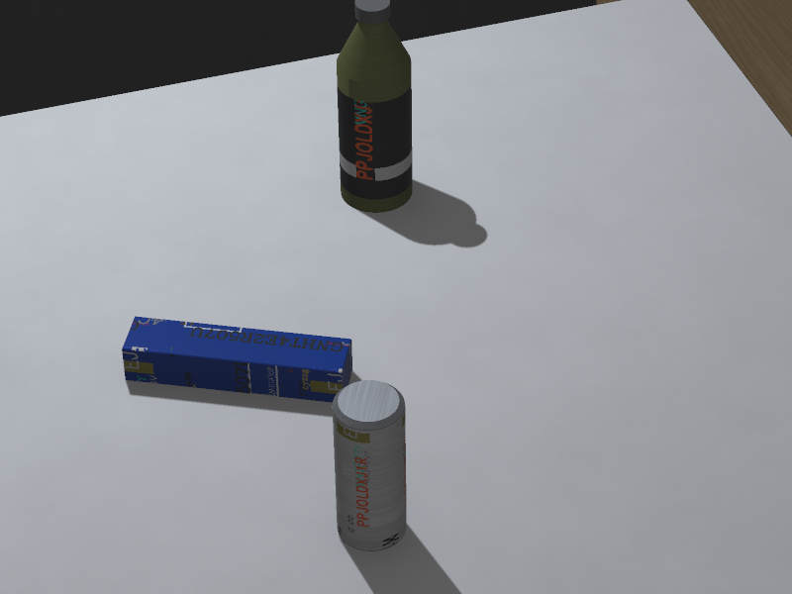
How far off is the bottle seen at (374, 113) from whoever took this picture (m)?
2.00 metres
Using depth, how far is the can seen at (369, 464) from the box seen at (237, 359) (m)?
0.22 metres
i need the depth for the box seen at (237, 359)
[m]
1.86 metres
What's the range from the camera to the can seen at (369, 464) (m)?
1.68 metres
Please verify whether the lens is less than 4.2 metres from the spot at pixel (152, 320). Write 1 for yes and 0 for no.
1
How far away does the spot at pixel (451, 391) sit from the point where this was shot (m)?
1.88 metres
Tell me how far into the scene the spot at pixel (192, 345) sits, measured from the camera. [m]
1.88 metres
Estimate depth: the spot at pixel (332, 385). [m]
1.86 metres
